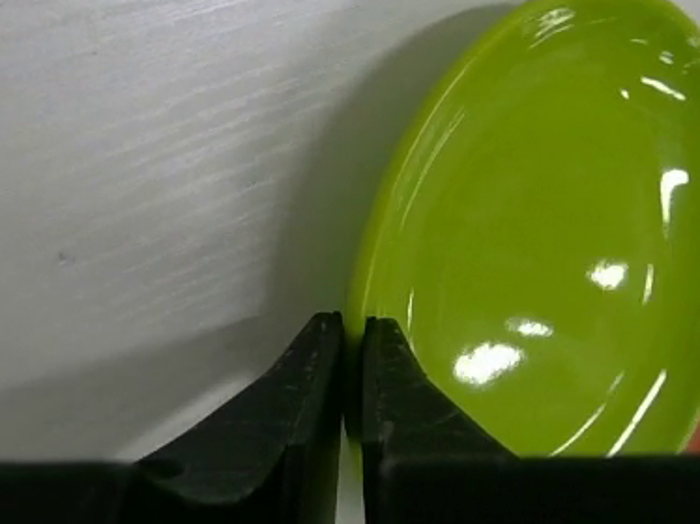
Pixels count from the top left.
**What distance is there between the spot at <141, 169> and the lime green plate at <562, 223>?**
106 mm

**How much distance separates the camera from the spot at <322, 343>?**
126 mm

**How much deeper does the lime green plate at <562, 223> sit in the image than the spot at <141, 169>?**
55 mm

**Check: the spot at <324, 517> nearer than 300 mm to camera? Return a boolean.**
True

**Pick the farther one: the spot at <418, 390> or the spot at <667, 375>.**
The spot at <667, 375>

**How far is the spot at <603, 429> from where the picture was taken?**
209 mm

